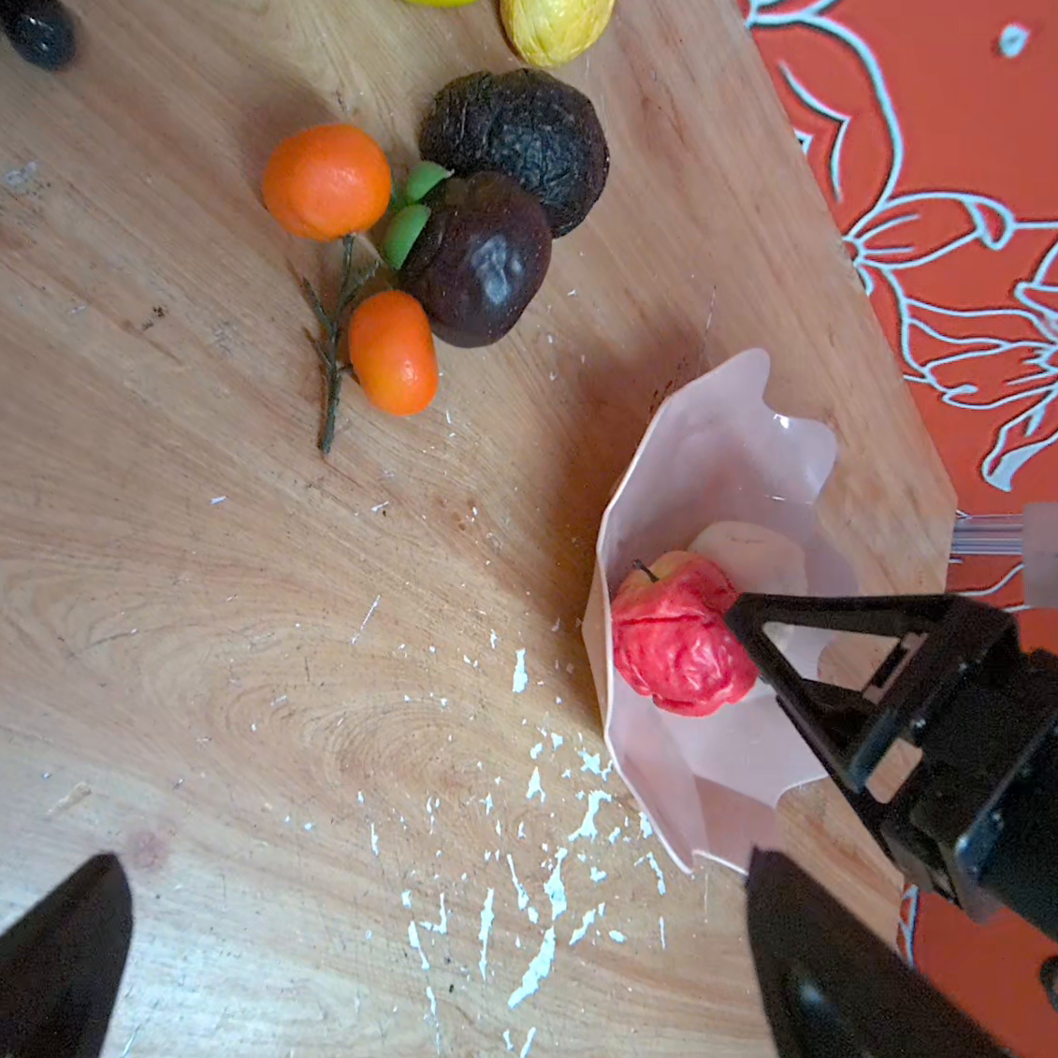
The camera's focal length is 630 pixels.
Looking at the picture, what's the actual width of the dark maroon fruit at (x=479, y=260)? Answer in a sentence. Width-wise, the dark maroon fruit at (x=479, y=260) comes in at 4.8 centimeters.
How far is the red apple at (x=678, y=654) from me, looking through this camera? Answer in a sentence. Measured from the camera, the red apple at (x=678, y=654) is 30.1 centimeters away.
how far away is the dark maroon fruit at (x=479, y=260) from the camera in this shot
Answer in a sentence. Looking through the camera, the dark maroon fruit at (x=479, y=260) is about 22.7 centimeters away.
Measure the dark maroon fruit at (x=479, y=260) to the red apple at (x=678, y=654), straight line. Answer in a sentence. The Euclidean distance from the dark maroon fruit at (x=479, y=260) to the red apple at (x=678, y=654) measures 19.2 centimeters.
